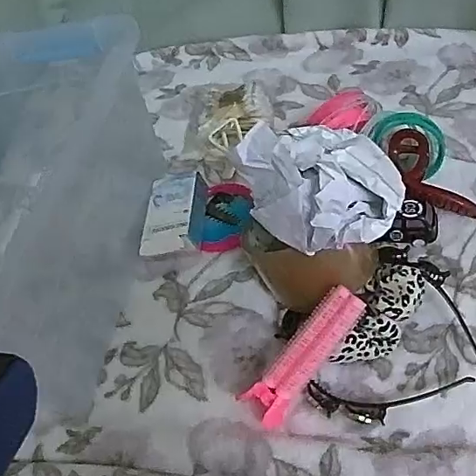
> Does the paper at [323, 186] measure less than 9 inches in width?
Yes.
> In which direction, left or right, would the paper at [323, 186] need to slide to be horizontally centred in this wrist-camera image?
Left.
